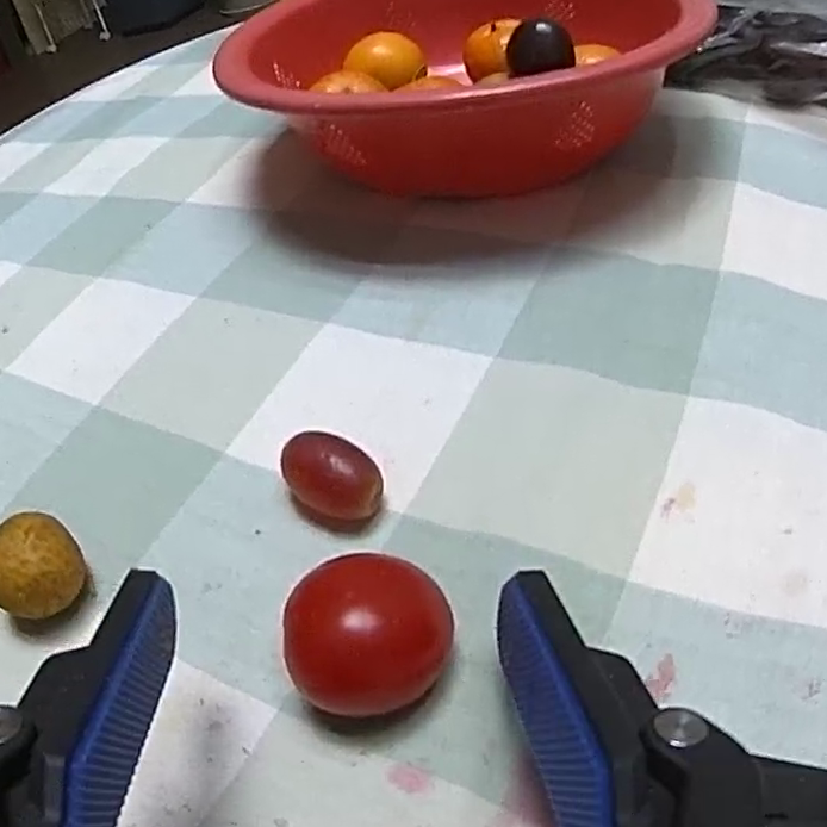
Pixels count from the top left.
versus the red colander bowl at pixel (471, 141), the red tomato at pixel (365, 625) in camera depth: closer
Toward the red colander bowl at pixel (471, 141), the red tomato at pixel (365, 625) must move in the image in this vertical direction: up.
